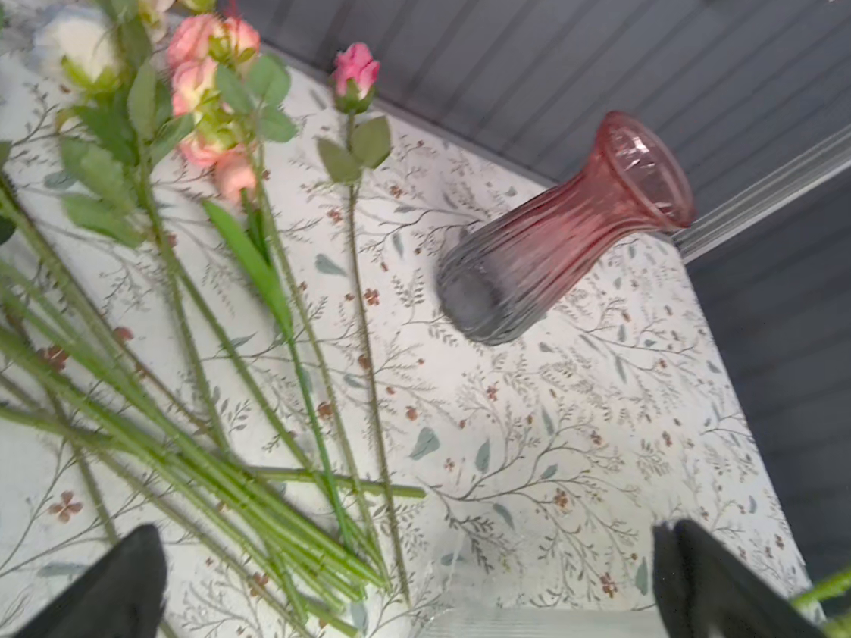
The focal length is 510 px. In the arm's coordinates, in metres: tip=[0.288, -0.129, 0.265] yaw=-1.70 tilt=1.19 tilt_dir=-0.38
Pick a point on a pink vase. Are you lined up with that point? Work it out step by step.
Pink vase: pixel (526, 257)
Where the gripper would land if lowered vertically: (153, 636)
Error right in the image ≈ 0.204 m
Error up in the image ≈ 0.240 m
Image right, in the arm's axes = (cos(yaw), sin(yaw)) = (cos(-1.70), sin(-1.70)) = (-0.129, -0.992)
Image up, in the arm's axes = (-sin(yaw), cos(yaw)) = (0.992, -0.129)
Move = error right × image right + error up × image up = 0.204 × (-0.129, -0.992) + 0.240 × (0.992, -0.129) = (0.212, -0.233) m
Goal = tip + move = (0.288, -0.129) + (0.212, -0.233) = (0.500, -0.362) m
Distance to move = √(0.212² + (-0.233)²) = 0.315 m
Lined up (within 0.02 m)? 0.315 ≥ 0.02, so no
